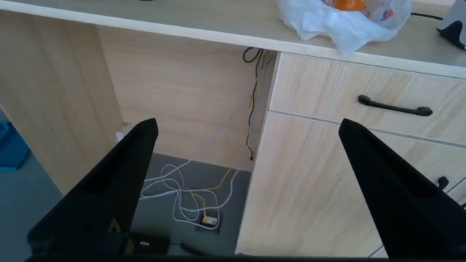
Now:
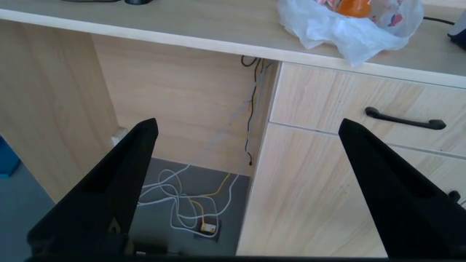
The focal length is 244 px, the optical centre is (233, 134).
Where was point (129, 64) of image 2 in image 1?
[134, 60]
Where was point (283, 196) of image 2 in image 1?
[282, 184]
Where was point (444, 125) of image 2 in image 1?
[431, 112]
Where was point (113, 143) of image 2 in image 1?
[117, 138]
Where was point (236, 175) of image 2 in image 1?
[236, 170]
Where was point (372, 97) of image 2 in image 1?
[364, 86]
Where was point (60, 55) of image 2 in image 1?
[69, 51]
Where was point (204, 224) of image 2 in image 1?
[205, 217]
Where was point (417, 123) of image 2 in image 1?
[406, 110]
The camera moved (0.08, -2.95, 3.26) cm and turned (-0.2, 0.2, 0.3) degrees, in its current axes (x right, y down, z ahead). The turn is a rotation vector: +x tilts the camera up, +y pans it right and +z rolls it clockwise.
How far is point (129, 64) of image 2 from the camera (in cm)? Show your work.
Match in image 1: (134, 60)
Lens distortion: small
Without the rotation = (134, 60) rotated by (0.2, -0.2, -0.3) degrees = (133, 59)
Parallax in y = 59 - 64 = -5 px, too small to triangulate
Depth ≈ 104.6 cm
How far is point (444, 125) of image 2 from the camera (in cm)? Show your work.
Match in image 1: (431, 112)
Lens distortion: small
Without the rotation = (431, 112) rotated by (0.2, -0.2, -0.3) degrees = (430, 110)
Parallax in y = 110 - 125 = -15 px
Pixels from centre = 110 - 134 = -24 px
Depth = (focal length · move down - pixels from centre · move ahead) / parallax = (244 · (-2.95) - (-24) · 3.26) / (-15) = (-719.8 - (-78.24)) / (-15) = -641.56 / (-15) = 42.8 cm
